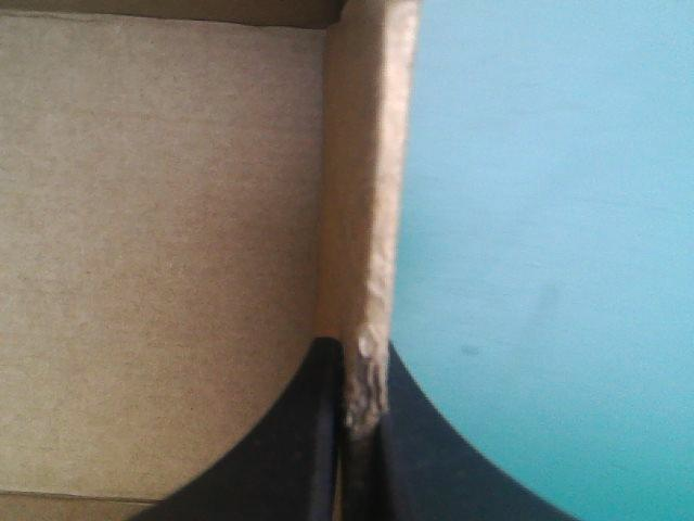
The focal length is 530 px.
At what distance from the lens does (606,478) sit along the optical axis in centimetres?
22.7

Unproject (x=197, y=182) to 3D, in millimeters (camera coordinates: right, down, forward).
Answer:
(-46, -16, 166)

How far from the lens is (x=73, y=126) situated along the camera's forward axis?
0.163 meters

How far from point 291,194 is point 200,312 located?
0.048 m

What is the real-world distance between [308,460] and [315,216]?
105 millimetres

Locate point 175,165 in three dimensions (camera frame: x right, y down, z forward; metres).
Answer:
(-0.052, -0.021, 0.165)

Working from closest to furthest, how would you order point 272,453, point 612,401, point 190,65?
point 272,453 → point 190,65 → point 612,401

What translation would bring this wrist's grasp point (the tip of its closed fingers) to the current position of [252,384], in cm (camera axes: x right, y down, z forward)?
(-3.3, 1.8, 5.8)

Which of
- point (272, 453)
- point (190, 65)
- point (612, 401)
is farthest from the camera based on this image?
point (612, 401)

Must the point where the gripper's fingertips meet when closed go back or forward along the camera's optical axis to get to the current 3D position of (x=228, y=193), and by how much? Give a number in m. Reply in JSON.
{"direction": "forward", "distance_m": 0.045}

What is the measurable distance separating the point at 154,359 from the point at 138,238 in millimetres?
41

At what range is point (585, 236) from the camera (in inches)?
8.12

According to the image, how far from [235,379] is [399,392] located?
100 mm

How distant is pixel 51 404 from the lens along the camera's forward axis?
179 mm

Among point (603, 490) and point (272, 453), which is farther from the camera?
point (603, 490)

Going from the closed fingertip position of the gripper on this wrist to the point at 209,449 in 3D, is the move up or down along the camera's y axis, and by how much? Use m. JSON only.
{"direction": "down", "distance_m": 0.042}

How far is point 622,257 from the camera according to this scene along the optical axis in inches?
8.25

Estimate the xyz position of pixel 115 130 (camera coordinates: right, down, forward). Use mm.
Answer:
(-70, -32, 163)

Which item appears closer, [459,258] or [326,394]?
[326,394]

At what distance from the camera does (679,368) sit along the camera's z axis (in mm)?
219

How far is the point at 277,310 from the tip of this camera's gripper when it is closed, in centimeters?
5.9

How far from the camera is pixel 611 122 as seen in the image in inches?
7.77

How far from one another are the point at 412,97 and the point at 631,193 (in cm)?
9.1

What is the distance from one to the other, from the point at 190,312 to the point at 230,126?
0.061 metres

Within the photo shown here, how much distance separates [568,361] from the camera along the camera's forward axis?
0.716ft

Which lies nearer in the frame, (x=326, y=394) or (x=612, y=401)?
(x=326, y=394)

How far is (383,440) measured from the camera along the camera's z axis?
0.261 ft
